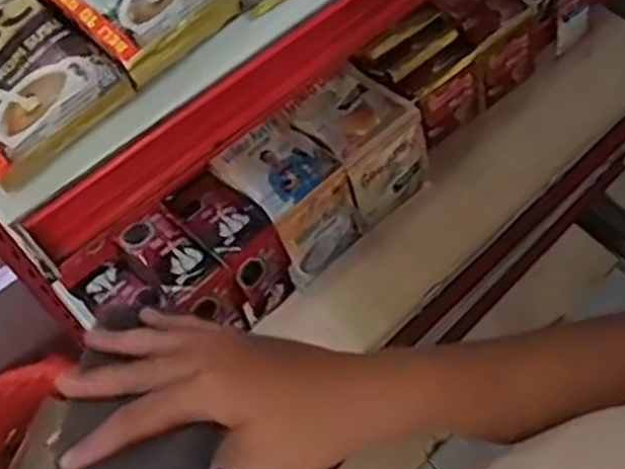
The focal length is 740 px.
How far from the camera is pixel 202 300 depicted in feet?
1.999

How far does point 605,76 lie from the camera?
1.011m

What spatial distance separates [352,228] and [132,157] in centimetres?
32.7

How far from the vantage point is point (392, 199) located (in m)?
0.714

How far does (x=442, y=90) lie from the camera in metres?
0.687

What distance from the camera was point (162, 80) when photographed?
1.387ft

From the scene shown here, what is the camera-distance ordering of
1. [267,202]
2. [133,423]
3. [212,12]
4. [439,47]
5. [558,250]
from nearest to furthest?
1. [133,423]
2. [212,12]
3. [267,202]
4. [439,47]
5. [558,250]

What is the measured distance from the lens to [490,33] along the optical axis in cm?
71.6

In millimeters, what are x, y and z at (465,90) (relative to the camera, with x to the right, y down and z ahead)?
(148, -139, 707)

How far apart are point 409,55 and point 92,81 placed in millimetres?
378

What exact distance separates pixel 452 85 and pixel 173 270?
1.024ft

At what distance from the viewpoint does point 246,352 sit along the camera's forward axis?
0.375 m

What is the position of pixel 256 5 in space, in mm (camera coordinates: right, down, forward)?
(-35, -143, 455)

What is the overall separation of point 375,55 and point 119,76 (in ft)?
1.153

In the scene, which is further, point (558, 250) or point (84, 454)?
point (558, 250)

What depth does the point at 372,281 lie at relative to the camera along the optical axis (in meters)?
0.929

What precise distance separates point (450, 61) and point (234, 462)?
0.481m

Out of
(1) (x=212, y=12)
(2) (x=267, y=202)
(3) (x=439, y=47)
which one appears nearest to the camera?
(1) (x=212, y=12)

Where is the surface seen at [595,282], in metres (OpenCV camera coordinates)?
(0.577, 0.097, 1.506)

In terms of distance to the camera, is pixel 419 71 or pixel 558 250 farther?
pixel 558 250

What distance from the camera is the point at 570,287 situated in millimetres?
1468

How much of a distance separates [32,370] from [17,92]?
0.894 meters

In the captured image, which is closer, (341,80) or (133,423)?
(133,423)
